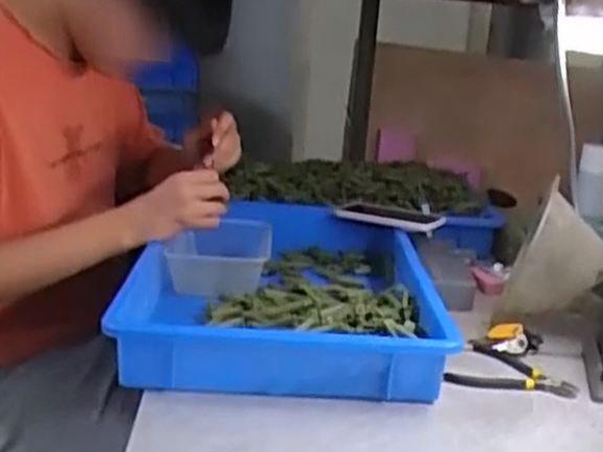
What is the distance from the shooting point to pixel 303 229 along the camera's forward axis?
4.454ft

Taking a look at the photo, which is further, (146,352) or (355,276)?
(355,276)

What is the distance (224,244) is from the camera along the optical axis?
1.13 metres

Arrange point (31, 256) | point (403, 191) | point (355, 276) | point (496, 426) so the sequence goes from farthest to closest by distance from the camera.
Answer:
point (403, 191)
point (355, 276)
point (31, 256)
point (496, 426)

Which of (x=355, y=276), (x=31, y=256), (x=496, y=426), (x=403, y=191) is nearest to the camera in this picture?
(x=496, y=426)

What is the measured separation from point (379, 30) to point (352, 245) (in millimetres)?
487

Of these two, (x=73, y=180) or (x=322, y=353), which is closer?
(x=322, y=353)

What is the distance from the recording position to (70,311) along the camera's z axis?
1.17 m

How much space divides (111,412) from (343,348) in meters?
0.47

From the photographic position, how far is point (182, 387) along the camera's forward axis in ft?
2.91

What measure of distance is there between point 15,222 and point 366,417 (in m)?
0.73

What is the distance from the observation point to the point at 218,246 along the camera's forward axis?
3.702 feet

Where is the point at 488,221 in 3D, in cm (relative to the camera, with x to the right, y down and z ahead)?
(32.8, -0.8, 143.4)

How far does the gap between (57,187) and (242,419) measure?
62.1 cm

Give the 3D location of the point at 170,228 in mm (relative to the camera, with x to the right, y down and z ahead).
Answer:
(-177, 4, 1135)

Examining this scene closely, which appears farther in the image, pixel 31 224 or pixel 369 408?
pixel 31 224

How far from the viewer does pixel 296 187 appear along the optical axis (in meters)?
1.53

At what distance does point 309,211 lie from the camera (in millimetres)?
1371

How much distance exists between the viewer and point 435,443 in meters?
0.82

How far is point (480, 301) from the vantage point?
3.950 feet

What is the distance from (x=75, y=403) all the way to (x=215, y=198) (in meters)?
0.35

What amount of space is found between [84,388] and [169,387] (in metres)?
0.35

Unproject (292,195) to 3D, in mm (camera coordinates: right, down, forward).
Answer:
(-17, -57, 1545)
